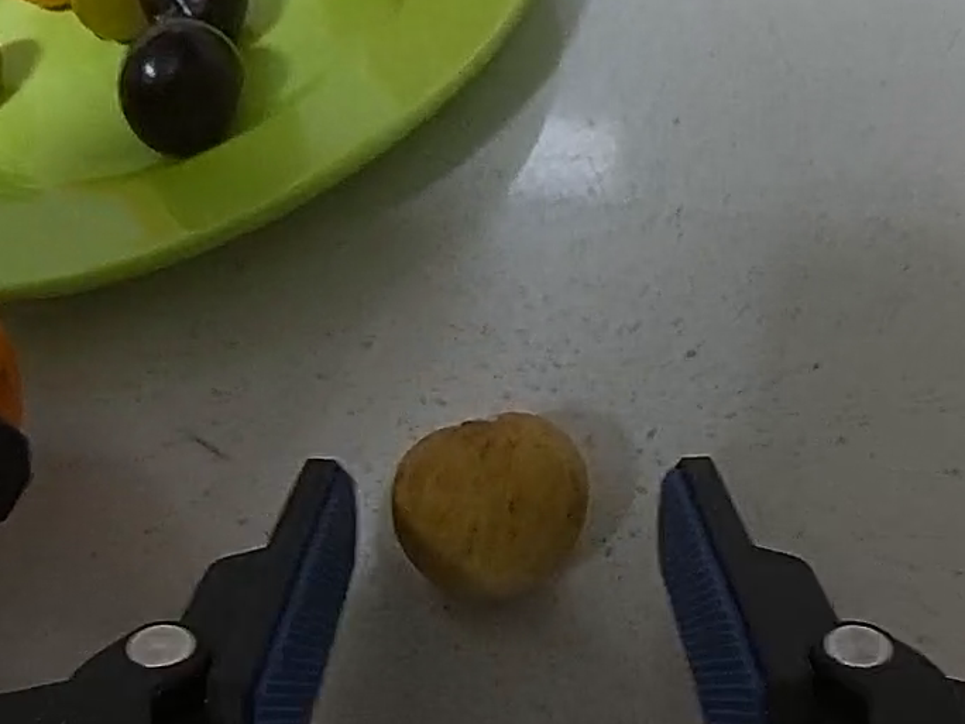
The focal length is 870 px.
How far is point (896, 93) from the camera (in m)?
0.186
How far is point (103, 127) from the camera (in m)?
0.195
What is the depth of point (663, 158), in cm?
17.9
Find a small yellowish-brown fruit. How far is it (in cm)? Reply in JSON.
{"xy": [491, 501], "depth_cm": 11.4}
